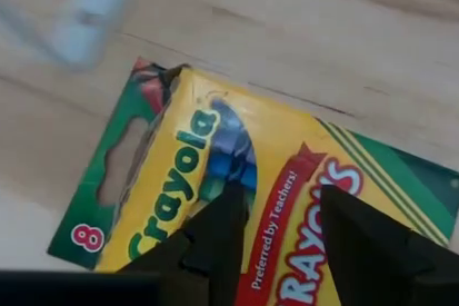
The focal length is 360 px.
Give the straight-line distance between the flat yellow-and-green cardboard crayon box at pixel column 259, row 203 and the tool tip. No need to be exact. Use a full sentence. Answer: The flat yellow-and-green cardboard crayon box at pixel column 259, row 203 sits 1 centimetre from the gripper's fingertips.
